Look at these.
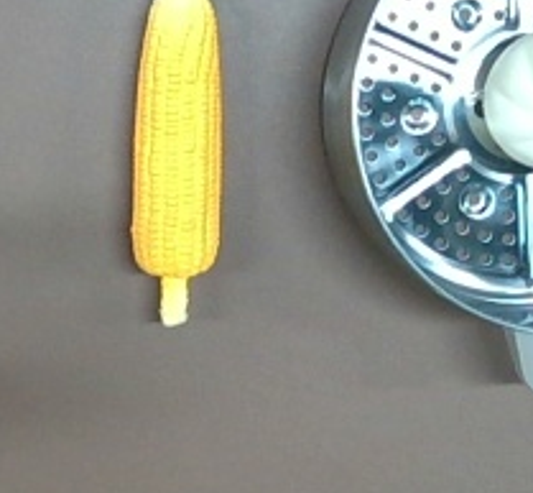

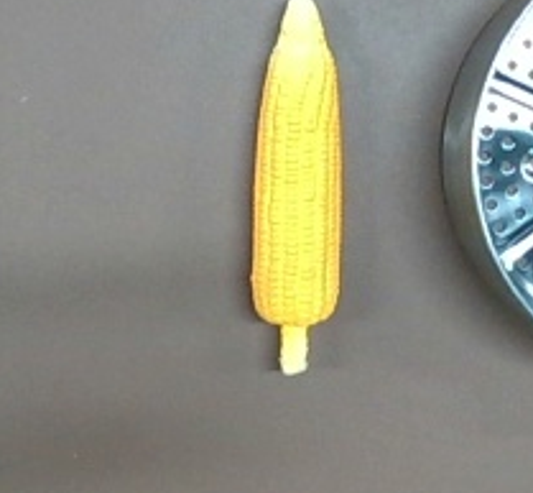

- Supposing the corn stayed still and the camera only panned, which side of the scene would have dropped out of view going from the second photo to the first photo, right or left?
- left
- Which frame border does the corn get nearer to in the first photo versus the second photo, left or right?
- left
